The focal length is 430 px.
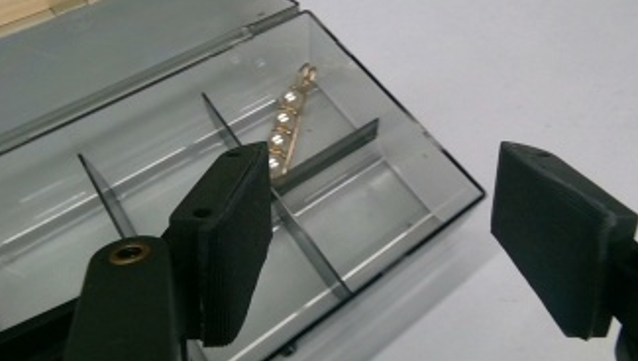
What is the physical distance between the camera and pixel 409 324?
0.176 metres

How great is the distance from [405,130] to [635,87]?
6.45 inches

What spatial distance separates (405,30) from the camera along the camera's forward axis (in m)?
0.254

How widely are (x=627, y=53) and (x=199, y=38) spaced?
262mm

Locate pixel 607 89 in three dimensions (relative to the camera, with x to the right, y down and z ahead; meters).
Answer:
(0.170, -0.054, 0.235)

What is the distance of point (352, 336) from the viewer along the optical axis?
0.175 metres

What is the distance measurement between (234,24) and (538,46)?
0.185 m

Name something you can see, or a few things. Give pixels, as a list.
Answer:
- gold bracelet (289,120)
- open clear organizer box (411,146)

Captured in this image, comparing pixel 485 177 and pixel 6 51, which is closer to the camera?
pixel 485 177

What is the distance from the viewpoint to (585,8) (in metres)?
0.266

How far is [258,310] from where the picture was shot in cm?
18.1

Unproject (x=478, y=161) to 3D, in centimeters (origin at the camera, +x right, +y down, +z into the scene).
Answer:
(8.2, -1.0, 21.1)

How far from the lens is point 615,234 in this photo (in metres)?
0.068

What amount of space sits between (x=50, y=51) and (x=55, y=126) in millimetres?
98

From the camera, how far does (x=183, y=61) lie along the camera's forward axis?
0.633 ft

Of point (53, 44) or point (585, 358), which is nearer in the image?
point (585, 358)

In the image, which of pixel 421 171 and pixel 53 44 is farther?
pixel 53 44

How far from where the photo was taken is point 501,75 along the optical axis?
0.238 meters
